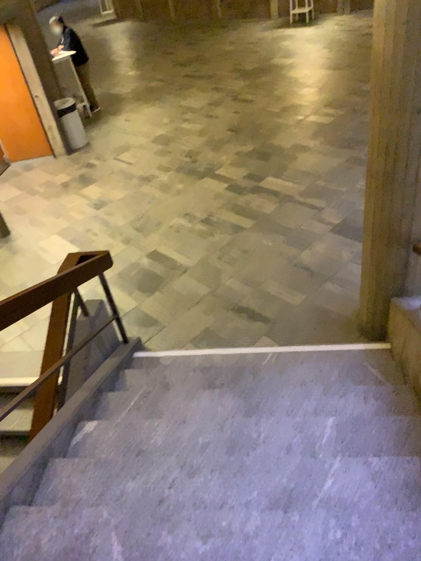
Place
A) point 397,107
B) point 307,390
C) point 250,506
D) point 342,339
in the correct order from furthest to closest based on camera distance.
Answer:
point 342,339, point 307,390, point 397,107, point 250,506

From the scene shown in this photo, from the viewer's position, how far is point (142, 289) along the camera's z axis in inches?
179

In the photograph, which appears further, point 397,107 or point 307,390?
point 307,390

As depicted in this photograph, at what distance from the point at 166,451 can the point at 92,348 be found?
1.41 m

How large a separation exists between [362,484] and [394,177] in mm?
1668

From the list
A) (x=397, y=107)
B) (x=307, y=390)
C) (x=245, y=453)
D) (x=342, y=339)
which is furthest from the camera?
(x=342, y=339)

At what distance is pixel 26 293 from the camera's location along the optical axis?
2.41 m

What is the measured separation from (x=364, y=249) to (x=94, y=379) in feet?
6.56

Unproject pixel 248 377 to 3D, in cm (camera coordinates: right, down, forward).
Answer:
(26, 69, 316)

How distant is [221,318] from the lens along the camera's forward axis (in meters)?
4.08

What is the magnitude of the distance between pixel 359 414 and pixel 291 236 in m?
2.64

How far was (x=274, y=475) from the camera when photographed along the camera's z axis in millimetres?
2092

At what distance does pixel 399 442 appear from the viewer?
2287 millimetres

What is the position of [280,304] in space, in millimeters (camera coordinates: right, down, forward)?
(627, 265, 4105)

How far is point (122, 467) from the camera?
7.49 feet

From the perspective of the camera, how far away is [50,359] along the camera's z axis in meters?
2.94

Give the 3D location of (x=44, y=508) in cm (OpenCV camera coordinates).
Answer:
(-73, 104, 206)

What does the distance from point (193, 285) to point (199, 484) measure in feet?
8.48

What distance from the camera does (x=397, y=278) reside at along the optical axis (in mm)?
3047

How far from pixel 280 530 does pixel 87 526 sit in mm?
779

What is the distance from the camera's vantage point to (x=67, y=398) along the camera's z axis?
291 cm

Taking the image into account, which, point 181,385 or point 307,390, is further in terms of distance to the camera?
point 181,385

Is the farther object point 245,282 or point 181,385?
point 245,282
